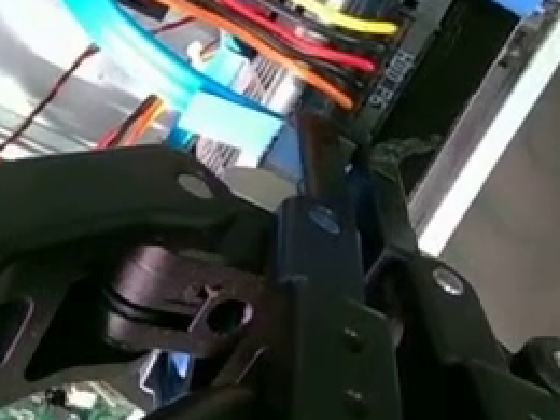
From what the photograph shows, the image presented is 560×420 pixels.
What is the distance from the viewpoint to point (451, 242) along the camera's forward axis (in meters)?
0.300

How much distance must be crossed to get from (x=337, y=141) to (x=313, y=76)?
1.4 cm

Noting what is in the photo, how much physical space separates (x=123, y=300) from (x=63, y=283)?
14mm

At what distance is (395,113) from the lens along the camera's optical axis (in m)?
0.161

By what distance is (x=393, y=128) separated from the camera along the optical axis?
162 mm

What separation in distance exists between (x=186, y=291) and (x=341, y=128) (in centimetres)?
5.8

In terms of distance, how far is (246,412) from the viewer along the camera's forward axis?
0.285 feet

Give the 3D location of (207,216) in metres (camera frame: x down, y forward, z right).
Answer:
(0.001, 0.108, -0.009)

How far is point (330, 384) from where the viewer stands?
85mm

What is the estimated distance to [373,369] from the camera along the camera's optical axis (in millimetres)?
91

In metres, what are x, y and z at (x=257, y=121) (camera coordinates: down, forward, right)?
(-0.016, 0.152, -0.004)

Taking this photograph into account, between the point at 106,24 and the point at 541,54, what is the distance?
7.9 centimetres

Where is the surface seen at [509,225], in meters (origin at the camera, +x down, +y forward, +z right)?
(0.005, 0.268, 0.072)

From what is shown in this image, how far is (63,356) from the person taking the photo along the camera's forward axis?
108mm

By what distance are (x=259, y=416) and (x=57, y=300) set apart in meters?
0.029

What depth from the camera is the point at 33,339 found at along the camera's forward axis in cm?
10.0

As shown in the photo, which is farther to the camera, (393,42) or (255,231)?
(393,42)

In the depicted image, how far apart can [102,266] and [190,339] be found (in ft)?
0.059

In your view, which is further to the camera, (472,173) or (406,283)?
(472,173)

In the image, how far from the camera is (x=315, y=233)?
0.117 metres
